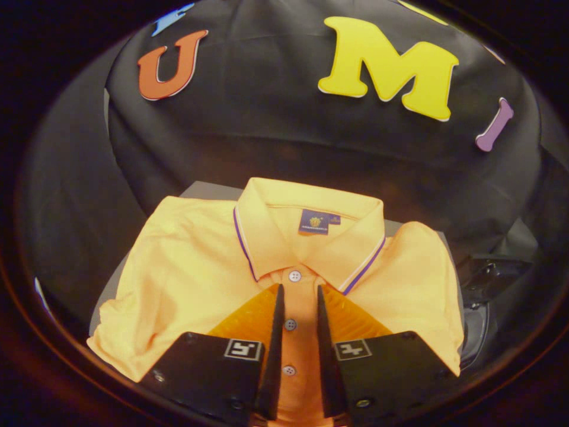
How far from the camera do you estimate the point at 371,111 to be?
0.408 m

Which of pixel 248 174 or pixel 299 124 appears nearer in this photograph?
pixel 299 124

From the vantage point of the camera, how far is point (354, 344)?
0.061m

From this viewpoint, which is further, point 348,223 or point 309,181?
point 309,181

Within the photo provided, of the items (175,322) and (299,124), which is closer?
(175,322)

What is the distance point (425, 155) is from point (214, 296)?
644mm

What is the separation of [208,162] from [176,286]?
24.25 inches

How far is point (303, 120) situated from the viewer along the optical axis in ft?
1.565

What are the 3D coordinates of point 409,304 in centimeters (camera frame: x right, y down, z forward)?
(11.0, 9.3, 12.9)

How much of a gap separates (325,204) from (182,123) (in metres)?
0.615

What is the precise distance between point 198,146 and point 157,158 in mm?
247

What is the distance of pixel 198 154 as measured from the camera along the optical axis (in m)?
0.633

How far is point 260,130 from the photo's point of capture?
0.527 metres

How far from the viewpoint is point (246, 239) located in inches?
7.46

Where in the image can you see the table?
(208, 191)

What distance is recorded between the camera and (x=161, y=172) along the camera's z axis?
722 millimetres

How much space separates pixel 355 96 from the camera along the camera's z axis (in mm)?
380

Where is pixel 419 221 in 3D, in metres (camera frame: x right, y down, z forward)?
(0.543, 0.032, 0.647)
